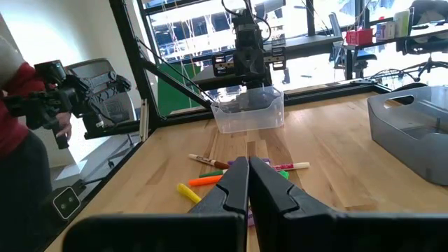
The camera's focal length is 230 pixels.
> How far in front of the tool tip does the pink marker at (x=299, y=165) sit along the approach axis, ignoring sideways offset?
Close to 266 mm.
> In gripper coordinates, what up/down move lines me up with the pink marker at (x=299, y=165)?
The gripper should go 154 mm down.
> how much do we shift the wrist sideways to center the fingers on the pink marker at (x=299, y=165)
My estimate is 118 mm to the right.
